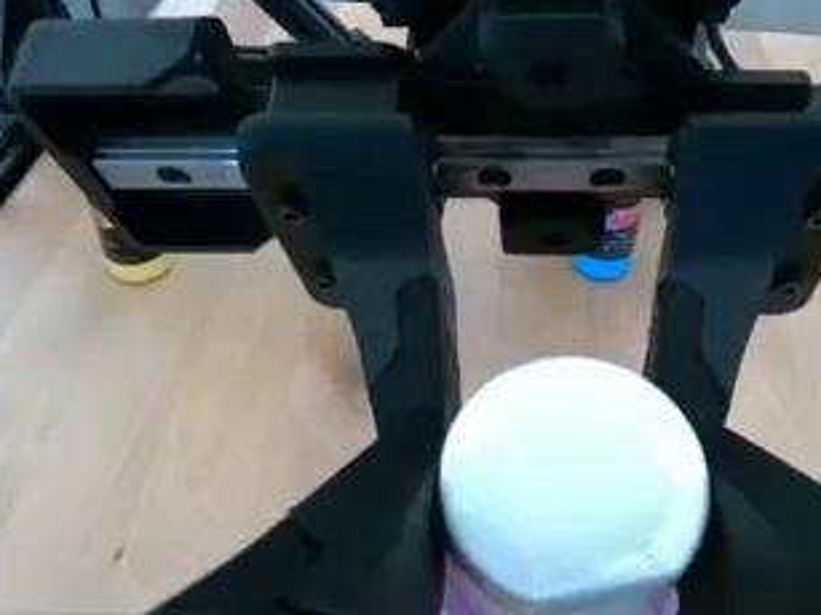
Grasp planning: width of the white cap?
Roughly 2.7 cm
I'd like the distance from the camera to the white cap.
Roughly 8.6 cm
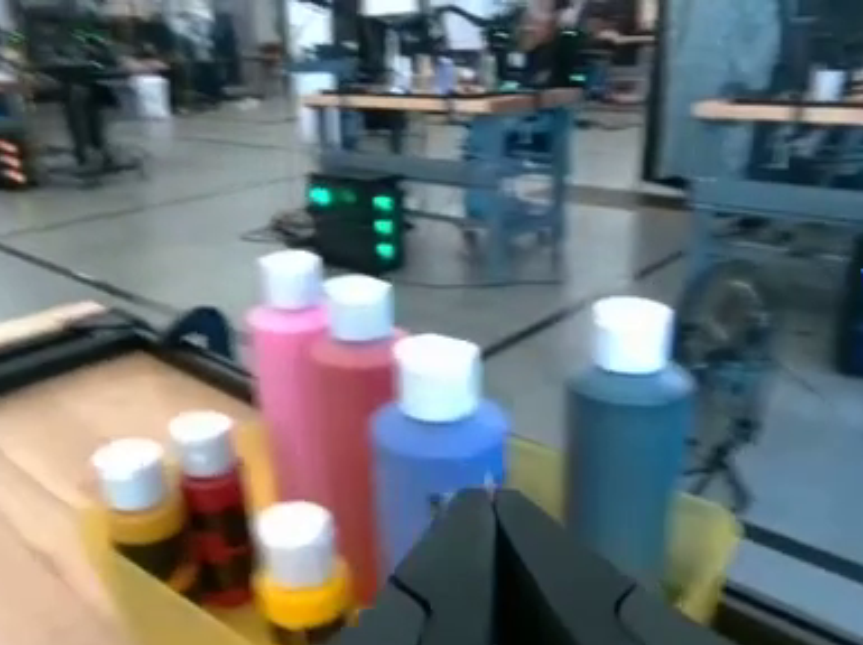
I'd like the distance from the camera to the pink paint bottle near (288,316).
Roughly 35.3 cm
